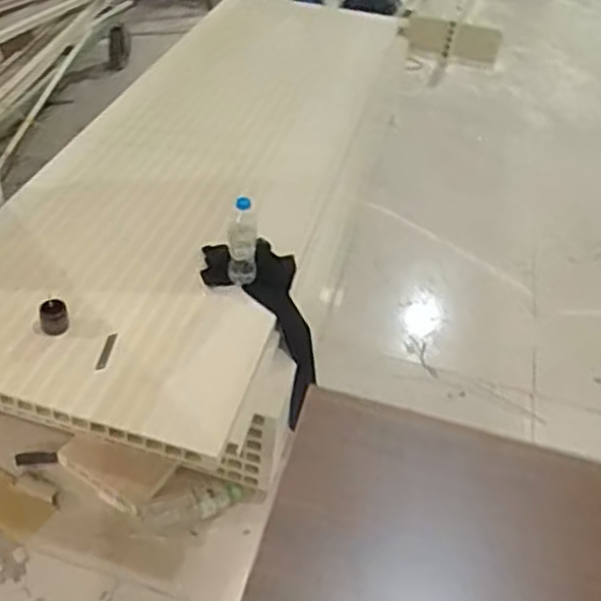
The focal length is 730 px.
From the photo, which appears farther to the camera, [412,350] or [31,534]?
[412,350]

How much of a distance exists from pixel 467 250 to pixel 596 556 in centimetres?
206.5

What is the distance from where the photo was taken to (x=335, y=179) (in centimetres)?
212.1

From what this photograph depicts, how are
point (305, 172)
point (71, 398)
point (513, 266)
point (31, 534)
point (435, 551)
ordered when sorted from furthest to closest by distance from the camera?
1. point (513, 266)
2. point (305, 172)
3. point (31, 534)
4. point (71, 398)
5. point (435, 551)

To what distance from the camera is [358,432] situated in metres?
0.570

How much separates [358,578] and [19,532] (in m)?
1.294

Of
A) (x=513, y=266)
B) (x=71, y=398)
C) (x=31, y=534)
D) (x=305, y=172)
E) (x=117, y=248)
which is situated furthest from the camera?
(x=513, y=266)

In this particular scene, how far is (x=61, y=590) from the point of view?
58.49 inches

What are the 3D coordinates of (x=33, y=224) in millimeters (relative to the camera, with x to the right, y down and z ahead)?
(-656, -186, 1734)

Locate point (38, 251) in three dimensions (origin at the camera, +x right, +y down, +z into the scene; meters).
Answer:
(-0.623, -0.115, 1.685)

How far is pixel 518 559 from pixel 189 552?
1169 millimetres

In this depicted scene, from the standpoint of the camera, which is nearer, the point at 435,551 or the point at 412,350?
the point at 435,551

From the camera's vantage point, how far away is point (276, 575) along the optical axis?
1.597 feet

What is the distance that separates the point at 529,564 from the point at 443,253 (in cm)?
203.0

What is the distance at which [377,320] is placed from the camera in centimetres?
221.6

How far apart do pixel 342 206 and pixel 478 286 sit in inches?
21.27

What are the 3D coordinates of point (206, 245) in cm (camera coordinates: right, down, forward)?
(-22.6, -13.3, 174.7)

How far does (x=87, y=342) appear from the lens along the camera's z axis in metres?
1.494

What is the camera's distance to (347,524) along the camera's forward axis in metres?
0.517

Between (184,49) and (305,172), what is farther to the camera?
(184,49)

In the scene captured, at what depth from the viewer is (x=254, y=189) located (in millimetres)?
1945

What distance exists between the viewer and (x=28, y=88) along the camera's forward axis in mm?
2603

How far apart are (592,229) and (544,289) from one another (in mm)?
342
